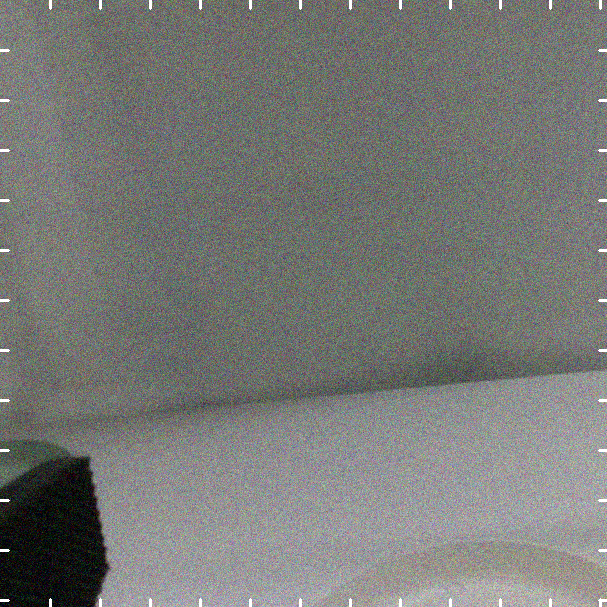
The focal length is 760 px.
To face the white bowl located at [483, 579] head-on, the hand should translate 4.2 centimetres right and 19.3 centimetres down.
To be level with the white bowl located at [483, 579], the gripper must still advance 21.9 centimetres.
